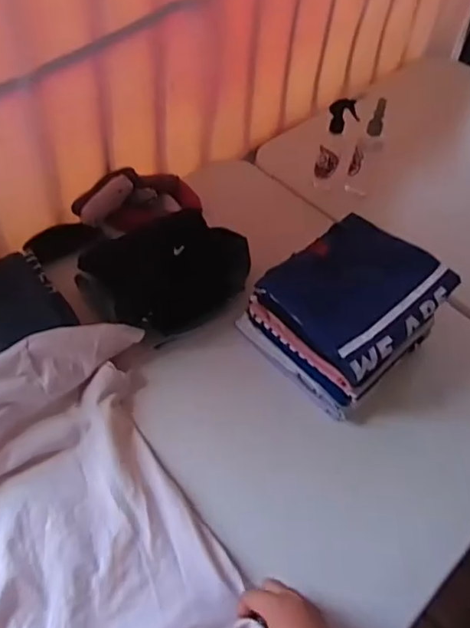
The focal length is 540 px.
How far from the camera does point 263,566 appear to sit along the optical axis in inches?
33.76

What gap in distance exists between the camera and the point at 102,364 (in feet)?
2.546

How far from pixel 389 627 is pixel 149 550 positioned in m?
0.373

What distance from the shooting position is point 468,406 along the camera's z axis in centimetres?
83.0

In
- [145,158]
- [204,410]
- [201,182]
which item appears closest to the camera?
[204,410]

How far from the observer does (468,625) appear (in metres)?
1.351

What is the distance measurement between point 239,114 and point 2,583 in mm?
907

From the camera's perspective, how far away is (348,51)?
1233 mm

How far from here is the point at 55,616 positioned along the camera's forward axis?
635mm

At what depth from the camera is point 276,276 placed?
78.7 cm

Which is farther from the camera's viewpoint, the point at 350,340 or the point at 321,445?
the point at 321,445

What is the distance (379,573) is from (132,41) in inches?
33.92

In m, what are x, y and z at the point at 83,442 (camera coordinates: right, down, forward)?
(-0.204, 0.166, 0.742)

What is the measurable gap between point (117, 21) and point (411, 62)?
100.8 centimetres

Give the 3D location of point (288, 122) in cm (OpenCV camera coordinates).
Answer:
(12.7, -45.8, 124.3)

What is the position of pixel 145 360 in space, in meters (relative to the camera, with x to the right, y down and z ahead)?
(-0.136, 0.065, 0.822)

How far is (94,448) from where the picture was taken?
0.735 meters

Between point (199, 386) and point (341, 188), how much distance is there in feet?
1.685

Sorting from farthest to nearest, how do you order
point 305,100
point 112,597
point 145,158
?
1. point 305,100
2. point 145,158
3. point 112,597

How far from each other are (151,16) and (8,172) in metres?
0.328

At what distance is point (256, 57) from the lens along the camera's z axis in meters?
1.019

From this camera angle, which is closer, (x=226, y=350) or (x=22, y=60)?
(x=22, y=60)

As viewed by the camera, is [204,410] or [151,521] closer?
[151,521]
